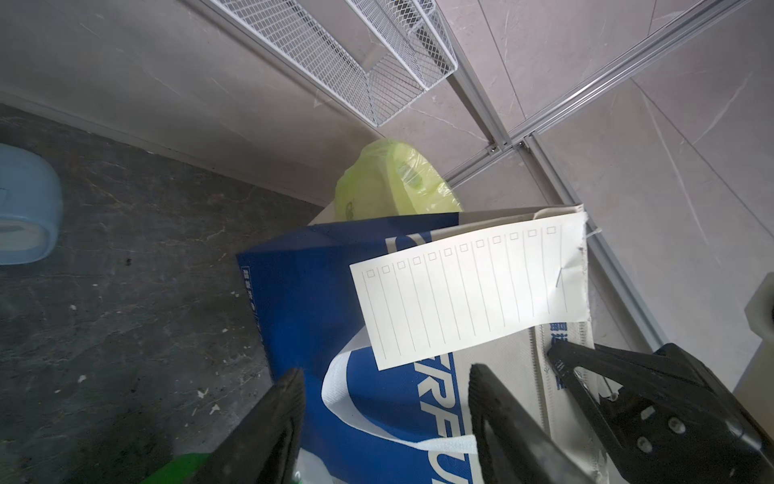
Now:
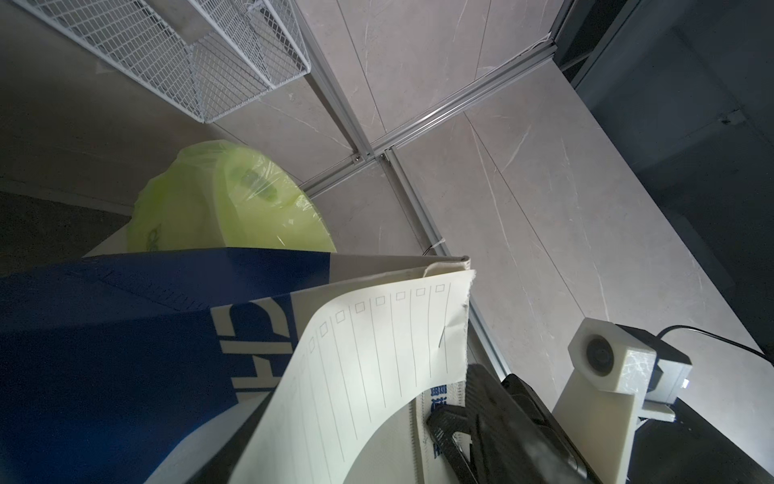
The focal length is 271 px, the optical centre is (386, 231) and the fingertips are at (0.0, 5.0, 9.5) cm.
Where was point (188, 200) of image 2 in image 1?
[371, 179]
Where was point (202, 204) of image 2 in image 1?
[381, 181]
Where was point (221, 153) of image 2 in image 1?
[390, 146]
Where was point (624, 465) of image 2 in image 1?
out of view
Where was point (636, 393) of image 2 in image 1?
out of view
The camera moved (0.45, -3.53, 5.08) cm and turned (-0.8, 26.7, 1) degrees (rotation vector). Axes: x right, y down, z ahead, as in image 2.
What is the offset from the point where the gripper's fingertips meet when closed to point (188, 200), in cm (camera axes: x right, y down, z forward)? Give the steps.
In image 1: (371, 179)
Lens distortion: small
Without the rotation = (371, 179) rotated by (0.8, -26.7, -1) degrees = (229, 168)
Parallax in x = 229 - 188 = 41 px
Pixels from centre = 229 - 386 = -157 px
Depth = (focal length × move right - pixels from centre × move ahead) / parallax = (271 × 0.45 - (-157) × 5.08) / 41 = (121.95 - (-797.56)) / 41 = 919.51 / 41 = 22.4 cm
Right of the camera ≈ -16.3 cm
Down from the camera ≈ -2.4 cm
Offset = (right, down, depth) - fingertips = (-16.3, -2.4, 22.4) - (0.0, 5.0, 9.5) = (-16.3, -7.4, 12.9) cm
Between the fingers? no
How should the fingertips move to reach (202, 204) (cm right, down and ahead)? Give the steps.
In image 1: (381, 181)
Lens distortion: small
Without the rotation = (381, 181) rotated by (0.8, -26.7, -1) degrees = (242, 172)
Parallax in x = 242 - 202 = 40 px
Pixels from centre = 242 - 386 = -144 px
Depth = (focal length × move right - pixels from centre × move ahead) / parallax = (271 × 0.45 - (-144) × 5.08) / 40 = (121.95 - (-731.52)) / 40 = 853.47 / 40 = 21.3 cm
Right of the camera = (x - centre x) × depth / focal length = (202 - 386) × 21.3 / 271 = -14.5 cm
Down from the camera = (y - centre y) × depth / focal length = (204 - 231) × 21.3 / 271 = -2.1 cm
Offset = (right, down, depth) - fingertips = (-14.5, -2.1, 21.3) - (0.0, 5.0, 9.5) = (-14.5, -7.1, 11.8) cm
Between the fingers? no
